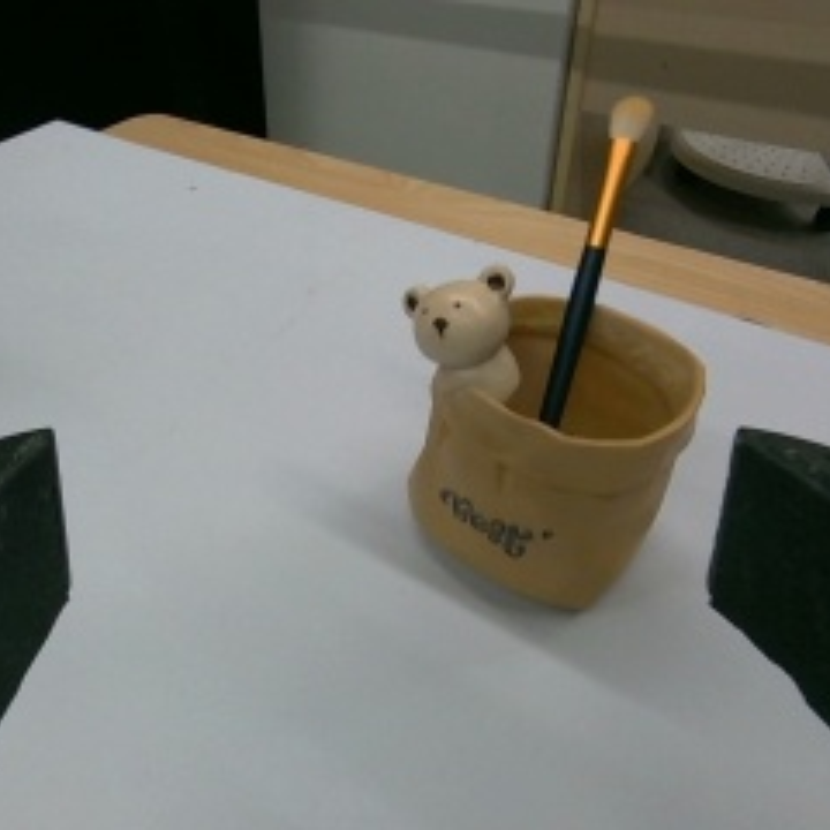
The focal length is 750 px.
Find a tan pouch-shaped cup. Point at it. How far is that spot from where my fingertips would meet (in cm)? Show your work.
Where the fingertips would meet: pixel (379, 457), depth ≈ 11.2 cm
Tan pouch-shaped cup: pixel (534, 496), depth ≈ 21.7 cm
Forward = object depth - fingertip depth = 21.7 - 11.2 = 10.5 cm
Right of the fingertips ≈ 5.3 cm
Down from the fingertips ≈ 1.7 cm
Distance = √(forward² + right² + down²) = √(10.5² + 5.3² + 1.7²) = 11.9 cm
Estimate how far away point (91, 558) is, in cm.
27.6
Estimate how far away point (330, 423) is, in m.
0.33
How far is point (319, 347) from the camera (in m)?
0.37
